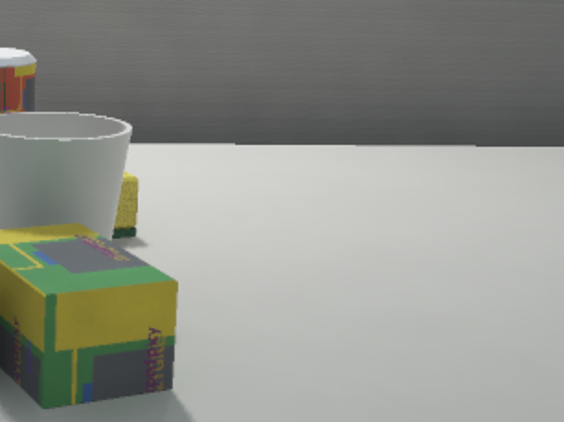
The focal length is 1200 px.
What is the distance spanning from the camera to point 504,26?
125.4cm

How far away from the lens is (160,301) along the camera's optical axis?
1.706ft

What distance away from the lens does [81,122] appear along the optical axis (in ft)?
2.235

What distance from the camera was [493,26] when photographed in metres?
1.251

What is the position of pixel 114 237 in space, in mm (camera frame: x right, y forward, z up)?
(-108, 773, -17)

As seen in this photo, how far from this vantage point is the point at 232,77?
1.188 metres

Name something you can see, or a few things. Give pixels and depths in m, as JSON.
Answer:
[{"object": "box", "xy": [78, 314], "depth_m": 0.498}, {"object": "cup", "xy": [52, 169], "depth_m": 0.607}]

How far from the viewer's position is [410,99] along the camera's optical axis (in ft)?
4.087

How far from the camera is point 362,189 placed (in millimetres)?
968

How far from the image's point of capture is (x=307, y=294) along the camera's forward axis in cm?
68.9
